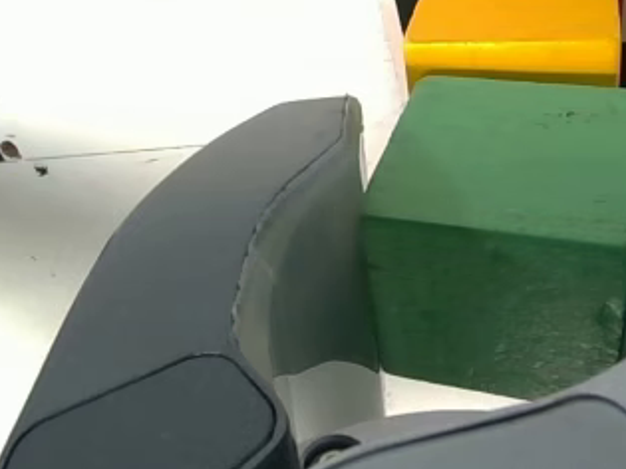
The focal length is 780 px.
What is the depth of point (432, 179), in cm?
11.7
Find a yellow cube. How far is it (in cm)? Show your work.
Pixel: (537, 18)
Endpoints: (409, 23), (618, 21)
Size in the image = √((618 - 409)² + (23 - 21)²) = 209 px
Physical size ≈ 3.9 cm
Depth = focal length · physical size / size in the image = 780 · 3.9 / 209 = 14.6 cm
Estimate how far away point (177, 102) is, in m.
0.269
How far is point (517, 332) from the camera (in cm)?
11.5
